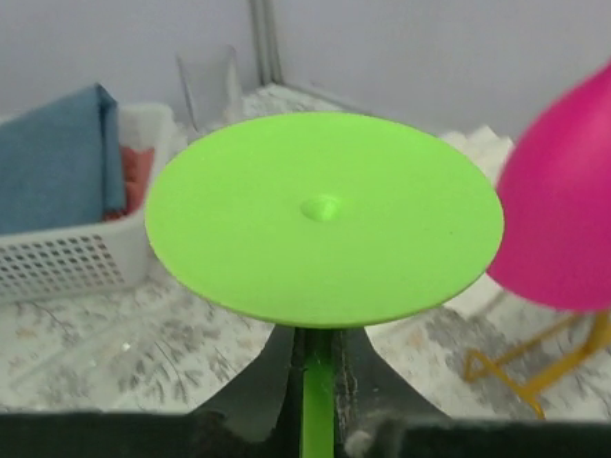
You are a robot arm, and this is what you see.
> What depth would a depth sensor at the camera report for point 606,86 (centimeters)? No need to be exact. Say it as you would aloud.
twenty-three centimetres
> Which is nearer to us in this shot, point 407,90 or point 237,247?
point 237,247
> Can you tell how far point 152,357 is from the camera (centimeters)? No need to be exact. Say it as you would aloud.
forty-eight centimetres
